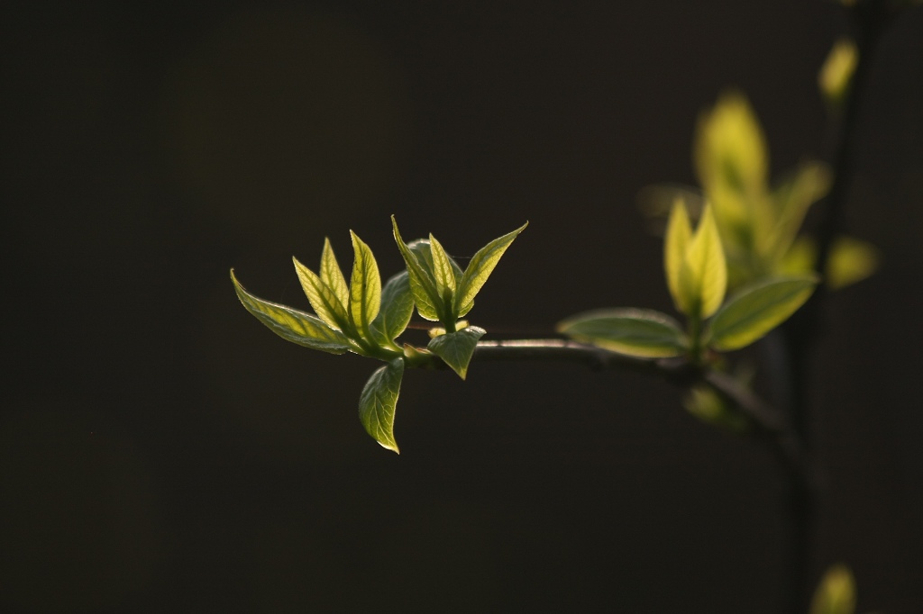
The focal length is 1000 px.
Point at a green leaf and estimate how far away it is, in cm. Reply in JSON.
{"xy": [627, 332], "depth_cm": 19.3}
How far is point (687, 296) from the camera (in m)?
0.20
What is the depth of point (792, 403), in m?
0.24
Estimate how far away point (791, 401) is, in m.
0.24
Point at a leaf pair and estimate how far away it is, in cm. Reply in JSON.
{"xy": [694, 301], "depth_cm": 19.9}
